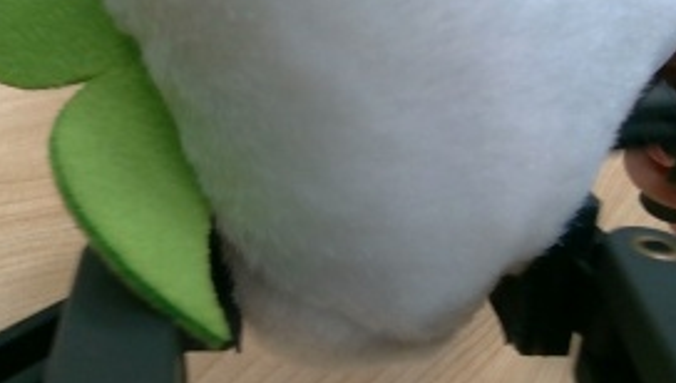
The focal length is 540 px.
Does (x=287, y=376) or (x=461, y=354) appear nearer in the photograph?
(x=287, y=376)

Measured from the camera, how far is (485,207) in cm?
7.0

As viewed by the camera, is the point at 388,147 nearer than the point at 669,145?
Yes

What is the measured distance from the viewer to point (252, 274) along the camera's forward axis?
80 mm

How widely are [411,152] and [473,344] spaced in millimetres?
216

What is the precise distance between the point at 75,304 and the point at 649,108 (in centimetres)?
18.7

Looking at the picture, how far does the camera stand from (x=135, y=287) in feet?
0.211

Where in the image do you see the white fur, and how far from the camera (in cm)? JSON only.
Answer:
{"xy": [396, 75], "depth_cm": 5.9}

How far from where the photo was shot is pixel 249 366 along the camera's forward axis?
7.91 inches

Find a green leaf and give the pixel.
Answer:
[135,212]

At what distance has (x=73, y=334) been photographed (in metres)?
0.059

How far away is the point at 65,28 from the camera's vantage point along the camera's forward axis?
7.2 cm

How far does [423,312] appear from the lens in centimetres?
7.8

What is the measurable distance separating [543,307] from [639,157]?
16.7 cm

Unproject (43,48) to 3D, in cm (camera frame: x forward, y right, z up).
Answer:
(7.2, -4.2, 2.0)

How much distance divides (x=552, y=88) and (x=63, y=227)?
185 millimetres

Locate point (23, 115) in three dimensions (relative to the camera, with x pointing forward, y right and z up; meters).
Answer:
(0.216, -0.132, 0.032)

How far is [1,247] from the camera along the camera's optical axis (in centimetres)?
18.1

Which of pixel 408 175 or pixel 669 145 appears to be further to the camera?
pixel 669 145
